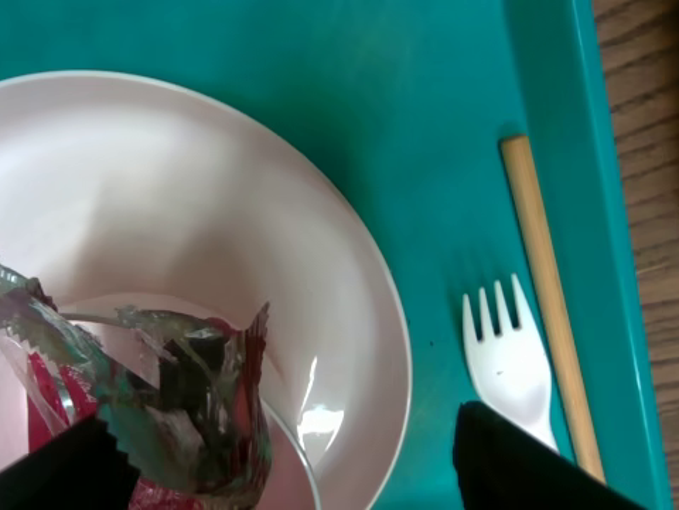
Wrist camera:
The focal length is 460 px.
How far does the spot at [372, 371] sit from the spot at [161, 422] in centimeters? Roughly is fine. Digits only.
9
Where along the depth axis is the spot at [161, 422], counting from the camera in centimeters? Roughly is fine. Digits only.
7
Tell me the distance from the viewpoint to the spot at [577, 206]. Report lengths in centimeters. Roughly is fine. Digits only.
14
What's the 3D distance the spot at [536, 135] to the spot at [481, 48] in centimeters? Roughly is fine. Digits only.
3
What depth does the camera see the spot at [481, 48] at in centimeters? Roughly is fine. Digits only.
14
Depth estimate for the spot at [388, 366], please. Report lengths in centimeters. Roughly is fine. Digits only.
15
